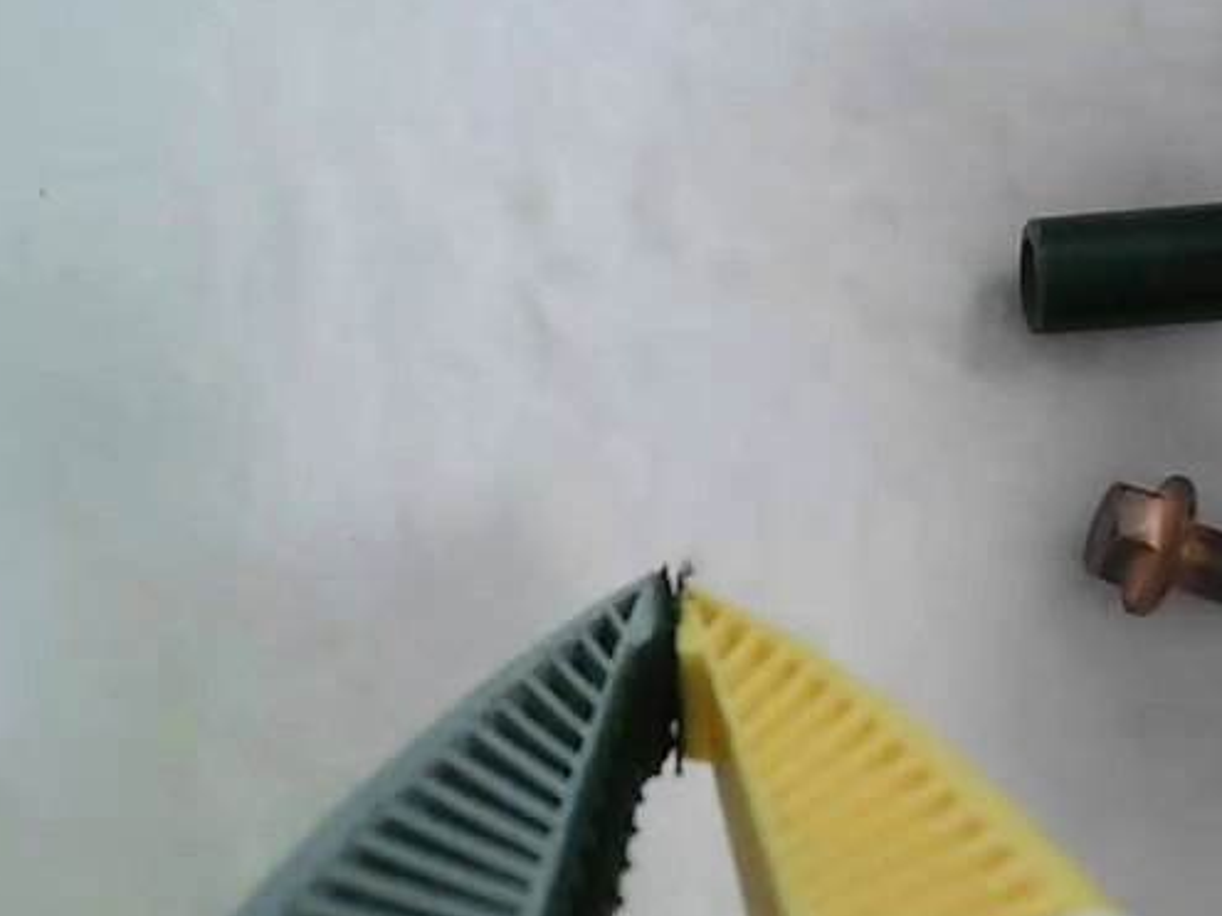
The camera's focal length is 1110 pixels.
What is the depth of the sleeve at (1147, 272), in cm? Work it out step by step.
Physical span ≈ 1.9 cm
Endpoints: (1143, 211), (1152, 324)
Span in the image = √((1152 - 1143)² + (324 - 211)²) = 113 px
Distance = focal length × physical span / span in the image = 1110 × 1.9 / 113 = 18.7 cm
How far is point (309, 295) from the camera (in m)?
0.217
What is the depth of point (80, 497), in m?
0.211
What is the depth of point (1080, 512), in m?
0.184
